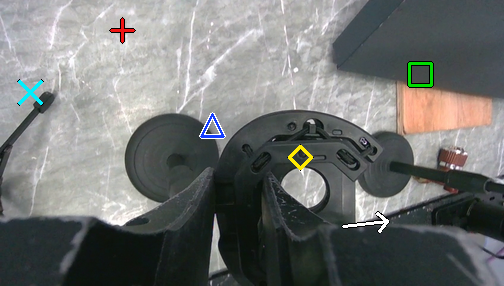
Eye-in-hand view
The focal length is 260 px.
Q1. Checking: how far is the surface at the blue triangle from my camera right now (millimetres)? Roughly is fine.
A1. ~331 mm

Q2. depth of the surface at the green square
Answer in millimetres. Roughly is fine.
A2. ~373 mm

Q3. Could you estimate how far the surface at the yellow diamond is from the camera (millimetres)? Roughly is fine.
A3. ~125 mm

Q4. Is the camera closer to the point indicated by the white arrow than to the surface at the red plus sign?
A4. No

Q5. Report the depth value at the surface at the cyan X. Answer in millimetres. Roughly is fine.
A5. ~267 mm

